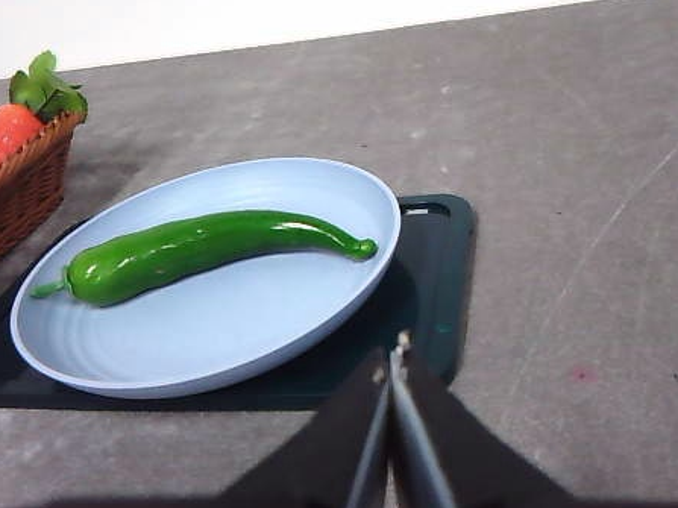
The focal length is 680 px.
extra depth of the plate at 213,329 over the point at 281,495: 27 cm.
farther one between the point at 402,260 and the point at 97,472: The point at 402,260.
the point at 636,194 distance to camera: 38 cm.
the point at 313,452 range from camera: 9 cm.
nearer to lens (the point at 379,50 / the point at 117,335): The point at 117,335.
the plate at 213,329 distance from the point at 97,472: 8 cm.
